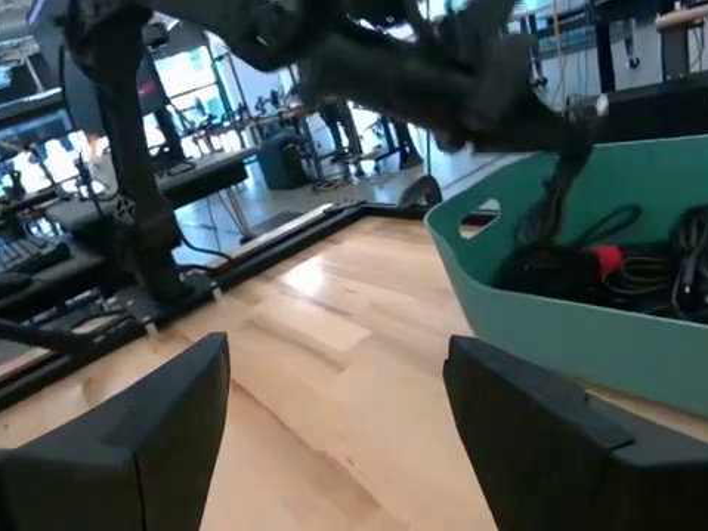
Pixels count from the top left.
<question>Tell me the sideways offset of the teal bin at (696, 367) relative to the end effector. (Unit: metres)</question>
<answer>right 0.209 metres</answer>
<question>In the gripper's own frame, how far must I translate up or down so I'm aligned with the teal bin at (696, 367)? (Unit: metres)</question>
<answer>down 0.088 metres</answer>
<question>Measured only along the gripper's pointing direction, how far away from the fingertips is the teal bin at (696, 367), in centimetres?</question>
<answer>about 13.1 centimetres</answer>
